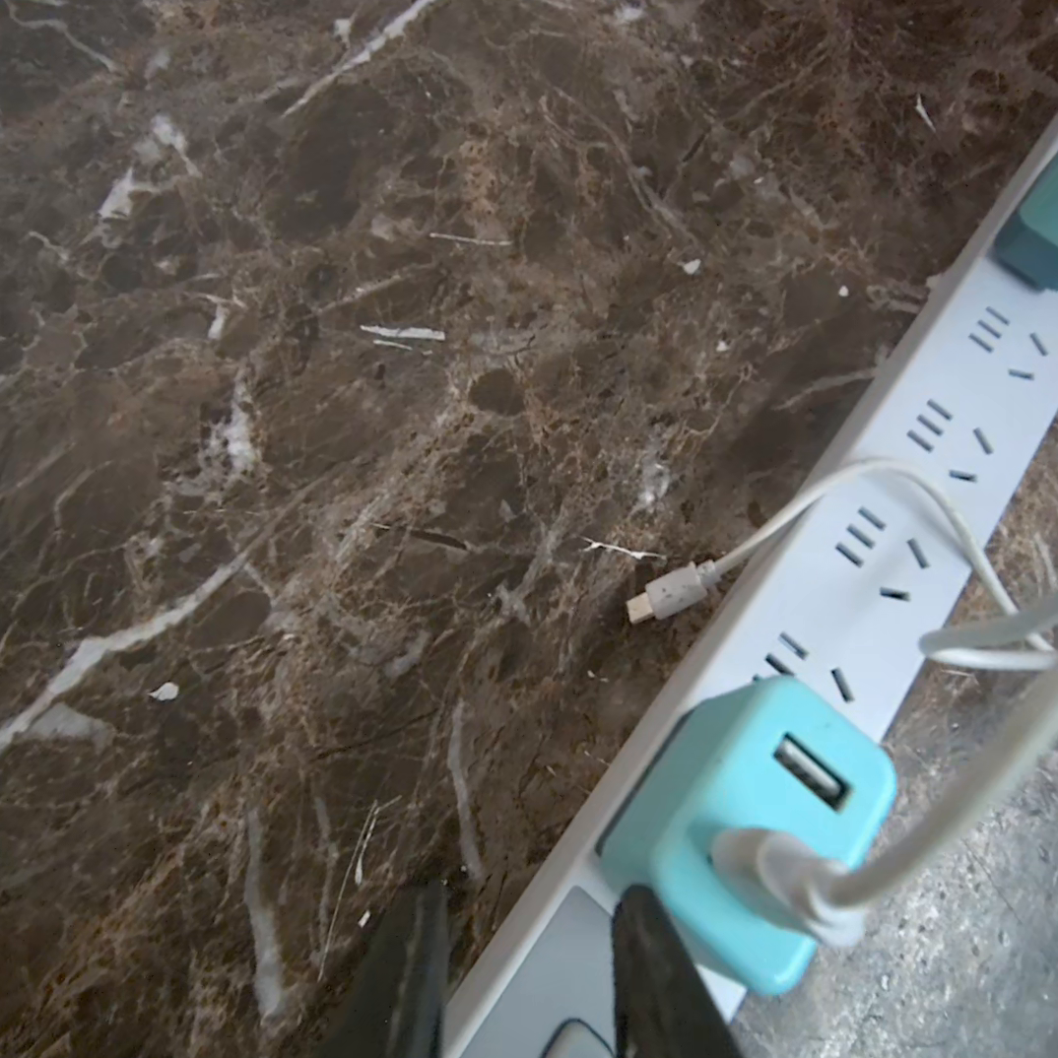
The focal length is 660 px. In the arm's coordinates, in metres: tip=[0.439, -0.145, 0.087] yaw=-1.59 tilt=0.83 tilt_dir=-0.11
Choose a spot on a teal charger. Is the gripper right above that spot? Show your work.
Teal charger: pixel (743, 805)
Going straight down, the gripper lands at: (496, 870)
Error right in the picture ≈ 0.034 m
Error up in the picture ≈ 0.014 m
Picture right, in the arm's axes = (cos(yaw), sin(yaw)) = (cos(-1.59), sin(-1.59)) = (-0.019, -1.000)
Picture up, in the arm's axes = (-sin(yaw), cos(yaw)) = (1.000, -0.019)
Move = error right · picture right + error up · picture up = 0.034 · (-0.019, -1.000) + 0.014 · (1.000, -0.019) = (0.013, -0.034) m
New position = tip + move = (0.439, -0.145) + (0.013, -0.034) = (0.452, -0.179) m
Distance to move = √(0.013² + (-0.034)²) = 0.036 m
Lined up (within 0.02 m)? 0.036 ≥ 0.02, so no
